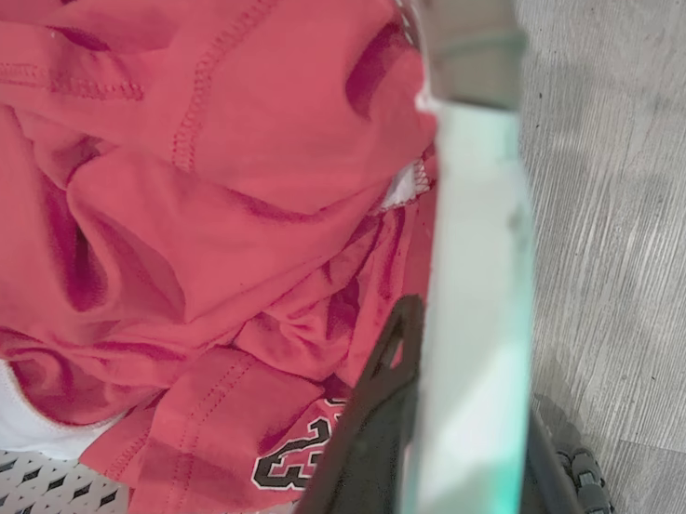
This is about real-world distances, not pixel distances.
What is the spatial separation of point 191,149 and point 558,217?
346 millimetres

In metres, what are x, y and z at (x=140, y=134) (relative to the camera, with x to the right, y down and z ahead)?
(-0.055, -0.034, 0.135)

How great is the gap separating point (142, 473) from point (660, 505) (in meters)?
0.479

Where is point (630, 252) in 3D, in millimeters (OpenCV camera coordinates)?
(257, -3, 376)

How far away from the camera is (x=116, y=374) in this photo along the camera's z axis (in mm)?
185

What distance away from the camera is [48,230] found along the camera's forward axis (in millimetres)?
157

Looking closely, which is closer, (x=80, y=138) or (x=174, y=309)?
(x=80, y=138)

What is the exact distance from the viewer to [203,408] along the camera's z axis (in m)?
0.176

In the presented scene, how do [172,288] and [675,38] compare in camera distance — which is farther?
[675,38]

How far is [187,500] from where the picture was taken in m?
0.176

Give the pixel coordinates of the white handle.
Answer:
(482, 270)

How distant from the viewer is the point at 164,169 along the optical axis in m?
0.145

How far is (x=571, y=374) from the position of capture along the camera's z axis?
41.0cm

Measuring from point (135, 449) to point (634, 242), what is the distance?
15.42 inches

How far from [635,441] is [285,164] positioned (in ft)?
1.497

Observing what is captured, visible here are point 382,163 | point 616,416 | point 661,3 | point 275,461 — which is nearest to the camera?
point 382,163

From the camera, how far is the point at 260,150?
127 mm

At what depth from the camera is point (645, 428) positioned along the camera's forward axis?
40.4cm
